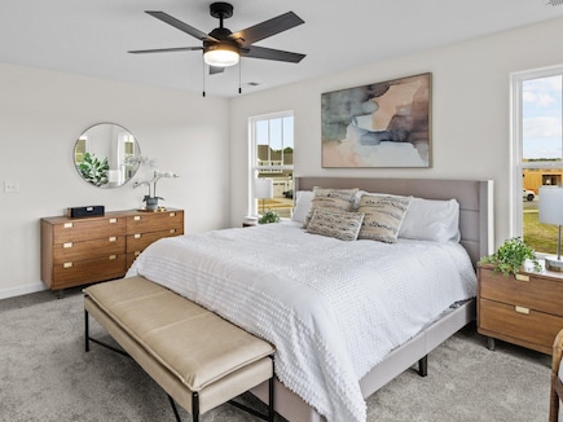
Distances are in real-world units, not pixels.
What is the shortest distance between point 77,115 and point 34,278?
193 cm

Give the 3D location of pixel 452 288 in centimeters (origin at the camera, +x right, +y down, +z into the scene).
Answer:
(126, 56, 295)

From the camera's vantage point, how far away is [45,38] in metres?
3.05

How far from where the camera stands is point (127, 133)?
4739mm

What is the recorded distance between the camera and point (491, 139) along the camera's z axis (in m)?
3.39

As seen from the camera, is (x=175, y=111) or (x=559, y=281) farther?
(x=175, y=111)

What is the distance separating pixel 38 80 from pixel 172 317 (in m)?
3.41

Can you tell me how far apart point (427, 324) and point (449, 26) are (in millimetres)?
2296

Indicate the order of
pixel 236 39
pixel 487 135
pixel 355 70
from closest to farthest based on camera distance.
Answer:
pixel 236 39
pixel 487 135
pixel 355 70

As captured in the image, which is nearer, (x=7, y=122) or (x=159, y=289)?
(x=159, y=289)

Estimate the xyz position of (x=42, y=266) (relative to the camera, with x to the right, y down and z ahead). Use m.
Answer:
(-2.70, 0.62, 4.14)

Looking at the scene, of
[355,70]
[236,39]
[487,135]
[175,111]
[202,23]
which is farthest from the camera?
[175,111]

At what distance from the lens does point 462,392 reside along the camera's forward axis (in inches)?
95.8

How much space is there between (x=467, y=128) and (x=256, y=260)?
2343 mm

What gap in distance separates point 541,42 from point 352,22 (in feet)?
4.93

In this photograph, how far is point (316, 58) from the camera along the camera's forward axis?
12.6 ft

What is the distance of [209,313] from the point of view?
2269 millimetres

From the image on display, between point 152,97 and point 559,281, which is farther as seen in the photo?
point 152,97

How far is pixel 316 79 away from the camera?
4.62 metres

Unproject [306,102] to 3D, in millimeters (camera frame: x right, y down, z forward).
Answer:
(297, -1371, 4773)

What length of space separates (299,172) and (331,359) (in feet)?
11.1

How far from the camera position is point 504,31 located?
10.6 ft

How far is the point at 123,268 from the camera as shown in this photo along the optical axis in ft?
14.3
